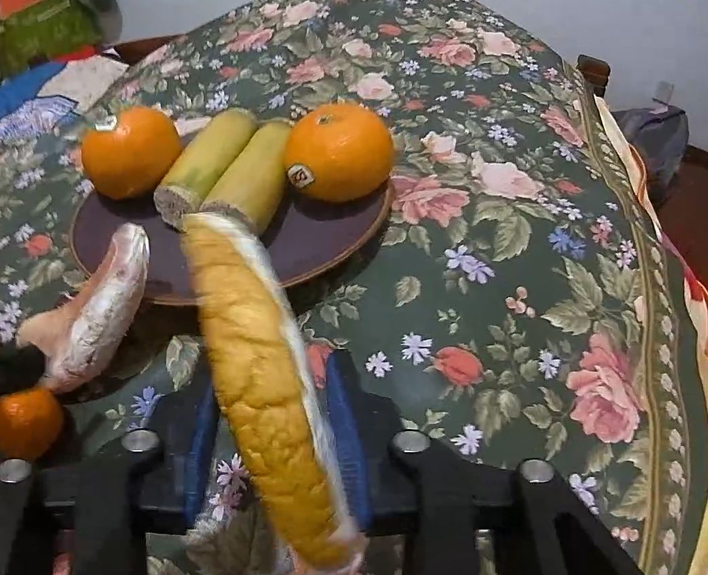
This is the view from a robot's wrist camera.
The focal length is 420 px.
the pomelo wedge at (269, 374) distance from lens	92 mm
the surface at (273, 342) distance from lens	97 mm
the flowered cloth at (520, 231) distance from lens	237 mm
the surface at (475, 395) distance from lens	177 mm
